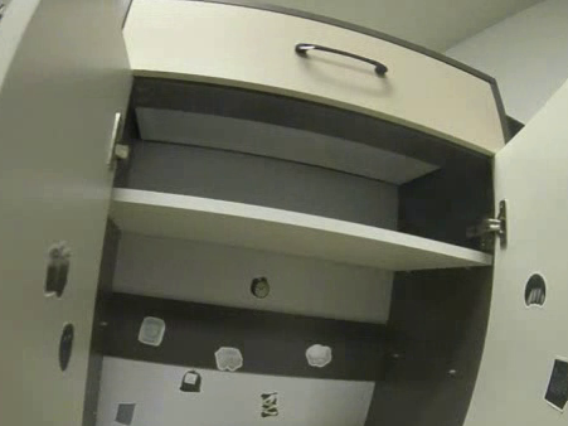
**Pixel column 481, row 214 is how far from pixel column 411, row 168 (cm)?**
My estimate is 16.4 centimeters.

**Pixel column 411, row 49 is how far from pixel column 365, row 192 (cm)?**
My estimate is 33.3 centimeters.

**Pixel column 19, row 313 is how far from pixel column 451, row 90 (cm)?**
My estimate is 57.2 centimeters.

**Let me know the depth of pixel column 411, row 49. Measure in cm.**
The camera is 51.4 centimeters from pixel column 411, row 49.

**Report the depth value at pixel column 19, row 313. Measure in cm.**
Approximately 15.6 centimeters.

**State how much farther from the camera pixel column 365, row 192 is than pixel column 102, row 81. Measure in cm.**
Roughly 48.2 centimeters.

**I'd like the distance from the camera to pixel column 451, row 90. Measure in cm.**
About 51.2 centimeters from the camera.

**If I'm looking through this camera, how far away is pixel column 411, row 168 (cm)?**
Roughly 65.6 centimeters.

